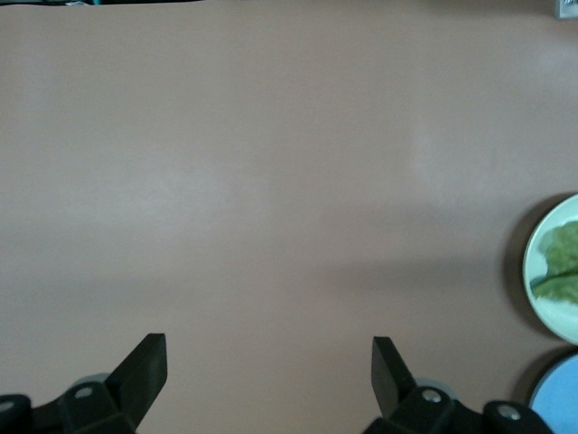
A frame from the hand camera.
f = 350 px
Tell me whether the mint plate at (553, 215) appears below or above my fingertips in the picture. The mint plate at (553, 215) appears above the fingertips in the picture.
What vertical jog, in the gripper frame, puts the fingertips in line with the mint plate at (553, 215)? Go 45 millimetres up.
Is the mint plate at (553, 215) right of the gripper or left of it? Easy: right.
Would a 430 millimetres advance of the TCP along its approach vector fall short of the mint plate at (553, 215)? No.
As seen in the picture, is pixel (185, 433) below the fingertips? Yes.
